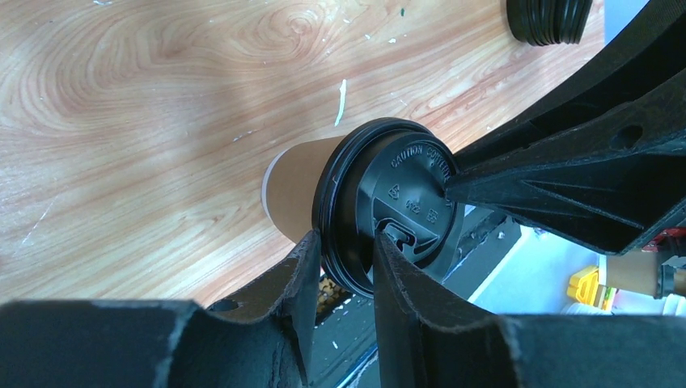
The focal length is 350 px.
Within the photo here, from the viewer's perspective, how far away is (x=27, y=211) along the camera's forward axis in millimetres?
153

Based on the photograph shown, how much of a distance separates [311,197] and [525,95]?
37.3cm

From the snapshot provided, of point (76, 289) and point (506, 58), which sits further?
point (506, 58)

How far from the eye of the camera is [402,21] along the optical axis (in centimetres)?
27.8

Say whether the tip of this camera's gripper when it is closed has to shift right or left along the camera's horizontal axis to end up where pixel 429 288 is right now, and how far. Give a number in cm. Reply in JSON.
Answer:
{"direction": "right", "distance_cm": 2.2}

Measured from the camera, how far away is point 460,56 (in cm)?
33.1

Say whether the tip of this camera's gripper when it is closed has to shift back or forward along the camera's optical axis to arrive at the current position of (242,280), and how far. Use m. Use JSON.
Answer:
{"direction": "forward", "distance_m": 0.074}

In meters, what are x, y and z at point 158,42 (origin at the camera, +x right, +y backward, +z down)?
(-0.096, -0.175, -0.078)

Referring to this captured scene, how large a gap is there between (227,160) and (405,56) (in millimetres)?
170

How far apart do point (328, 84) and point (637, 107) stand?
17.7cm

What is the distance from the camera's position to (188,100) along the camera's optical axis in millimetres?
188

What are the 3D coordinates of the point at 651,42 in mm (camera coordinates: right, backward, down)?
(102, -117, -52)

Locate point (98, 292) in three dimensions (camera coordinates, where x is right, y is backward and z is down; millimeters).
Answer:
(-127, -174, 48)

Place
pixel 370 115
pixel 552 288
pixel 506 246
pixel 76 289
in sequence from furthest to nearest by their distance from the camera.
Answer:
pixel 552 288, pixel 506 246, pixel 370 115, pixel 76 289

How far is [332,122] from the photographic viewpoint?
250 mm

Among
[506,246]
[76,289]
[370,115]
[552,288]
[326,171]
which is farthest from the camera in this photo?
[552,288]

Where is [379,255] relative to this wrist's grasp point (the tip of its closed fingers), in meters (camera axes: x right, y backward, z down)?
(0.011, 0.034, 0.002)

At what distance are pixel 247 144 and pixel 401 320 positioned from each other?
0.553 ft

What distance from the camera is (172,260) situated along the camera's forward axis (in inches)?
7.68

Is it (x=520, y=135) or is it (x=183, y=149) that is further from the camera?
(x=183, y=149)

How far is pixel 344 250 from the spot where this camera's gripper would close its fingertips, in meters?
0.005

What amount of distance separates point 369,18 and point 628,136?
198mm

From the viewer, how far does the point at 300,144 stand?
22.6 centimetres

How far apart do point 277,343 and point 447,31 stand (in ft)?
1.07

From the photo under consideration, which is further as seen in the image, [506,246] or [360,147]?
[506,246]

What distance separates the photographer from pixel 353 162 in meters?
0.15

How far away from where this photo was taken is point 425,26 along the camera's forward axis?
0.29 m
